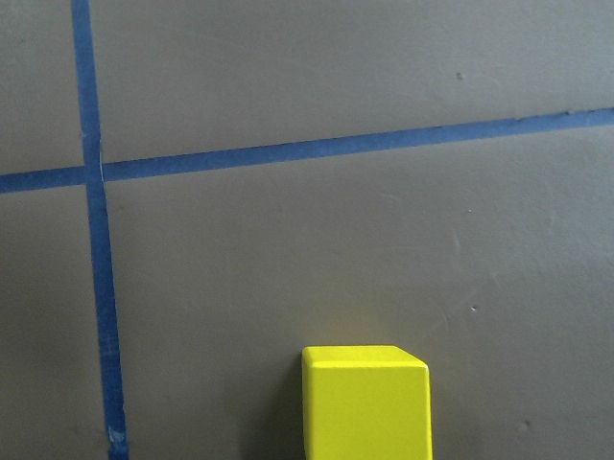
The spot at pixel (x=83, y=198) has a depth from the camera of 0.231 metres.
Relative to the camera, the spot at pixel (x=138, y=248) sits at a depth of 0.230 metres.
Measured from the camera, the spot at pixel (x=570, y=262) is 0.244 metres away.
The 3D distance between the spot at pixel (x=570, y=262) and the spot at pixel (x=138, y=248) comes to 0.232 metres.
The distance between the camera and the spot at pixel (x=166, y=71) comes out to 0.243 metres.
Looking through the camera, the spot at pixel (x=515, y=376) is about 0.235 metres away.
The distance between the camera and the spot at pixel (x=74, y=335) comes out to 0.223 metres.
